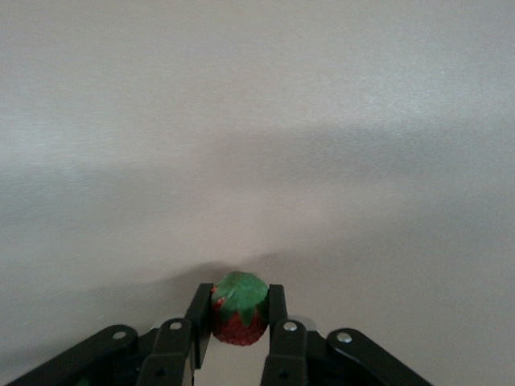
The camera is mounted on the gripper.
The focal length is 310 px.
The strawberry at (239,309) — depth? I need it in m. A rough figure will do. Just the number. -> 0.14
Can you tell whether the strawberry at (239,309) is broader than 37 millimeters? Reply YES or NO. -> NO
